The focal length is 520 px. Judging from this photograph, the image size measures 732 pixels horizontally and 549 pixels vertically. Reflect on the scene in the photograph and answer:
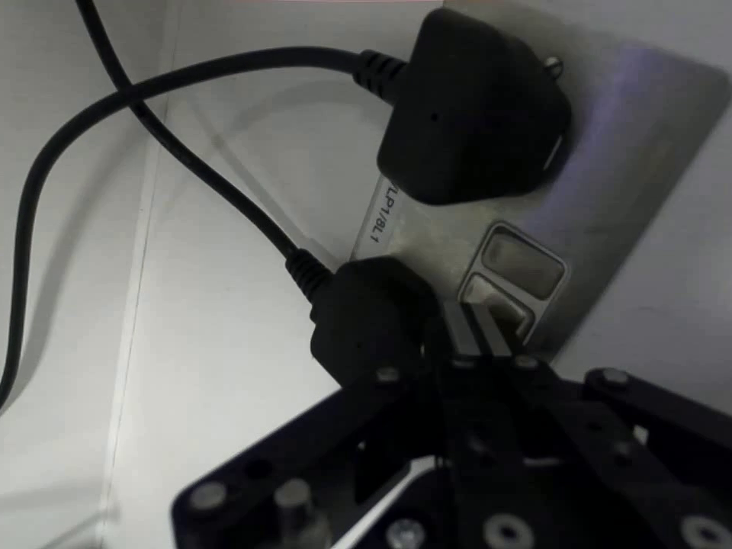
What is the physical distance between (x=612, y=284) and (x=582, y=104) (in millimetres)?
50

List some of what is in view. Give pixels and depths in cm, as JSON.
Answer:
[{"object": "metal double socket plate", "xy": [645, 144], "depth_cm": 13.3}]

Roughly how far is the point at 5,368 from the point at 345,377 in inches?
9.42

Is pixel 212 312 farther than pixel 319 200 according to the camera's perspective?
Yes

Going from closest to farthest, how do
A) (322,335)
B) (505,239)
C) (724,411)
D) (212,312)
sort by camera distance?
(724,411)
(505,239)
(322,335)
(212,312)

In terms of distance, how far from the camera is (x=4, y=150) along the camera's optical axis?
251 mm

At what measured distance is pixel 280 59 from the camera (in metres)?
0.195

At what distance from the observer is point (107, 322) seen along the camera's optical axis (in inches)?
13.83

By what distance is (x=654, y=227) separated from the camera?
13.4cm

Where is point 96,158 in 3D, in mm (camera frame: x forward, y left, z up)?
(285, 148, 64)

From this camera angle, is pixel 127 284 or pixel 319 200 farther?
pixel 127 284

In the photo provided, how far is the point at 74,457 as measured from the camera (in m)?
0.403

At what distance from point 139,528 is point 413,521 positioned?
0.430m

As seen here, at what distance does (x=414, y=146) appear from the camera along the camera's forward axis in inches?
5.86

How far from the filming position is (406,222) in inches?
7.39

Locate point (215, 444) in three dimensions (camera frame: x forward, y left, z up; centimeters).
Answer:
(31.7, 9.2, -10.3)

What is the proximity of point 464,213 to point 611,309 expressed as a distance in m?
0.053

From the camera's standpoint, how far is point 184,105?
27.2 cm
